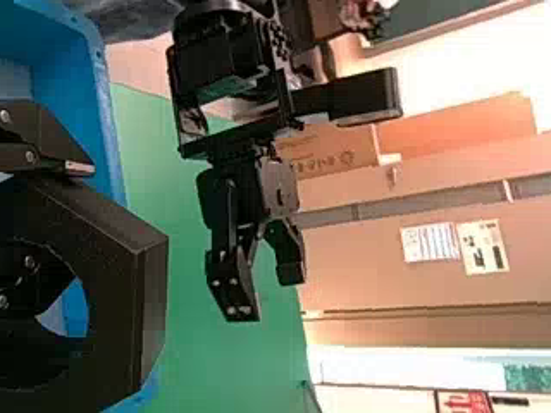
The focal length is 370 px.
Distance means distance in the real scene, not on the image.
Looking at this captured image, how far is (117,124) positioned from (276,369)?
639mm

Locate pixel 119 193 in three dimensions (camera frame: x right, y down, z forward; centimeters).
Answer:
(-15.4, -1.3, 35.4)

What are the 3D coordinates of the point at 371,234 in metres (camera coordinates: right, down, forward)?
(0.584, 0.177, 2.363)

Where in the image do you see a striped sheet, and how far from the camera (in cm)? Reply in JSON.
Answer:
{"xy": [429, 243], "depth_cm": 224.3}

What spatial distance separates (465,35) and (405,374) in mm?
2177

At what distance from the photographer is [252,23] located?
282mm

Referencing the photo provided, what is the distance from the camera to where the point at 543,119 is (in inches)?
90.98

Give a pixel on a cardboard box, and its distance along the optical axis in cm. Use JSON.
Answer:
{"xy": [333, 152], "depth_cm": 248.1}

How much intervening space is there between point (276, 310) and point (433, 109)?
6.951 ft

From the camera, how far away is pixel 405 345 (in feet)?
7.248

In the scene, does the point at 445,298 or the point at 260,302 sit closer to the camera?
the point at 260,302

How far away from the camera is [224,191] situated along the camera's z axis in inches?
10.74

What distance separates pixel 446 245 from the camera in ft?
7.239

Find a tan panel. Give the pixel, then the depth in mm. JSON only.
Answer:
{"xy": [359, 258], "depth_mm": 2375}

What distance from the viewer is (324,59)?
245.1 cm

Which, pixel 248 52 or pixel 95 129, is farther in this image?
pixel 95 129

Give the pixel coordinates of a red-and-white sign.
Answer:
(464, 403)

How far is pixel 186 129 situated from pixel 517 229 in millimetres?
2246

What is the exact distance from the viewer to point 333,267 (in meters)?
2.423

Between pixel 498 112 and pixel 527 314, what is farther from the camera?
pixel 498 112

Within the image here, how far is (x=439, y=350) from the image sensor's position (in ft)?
7.603
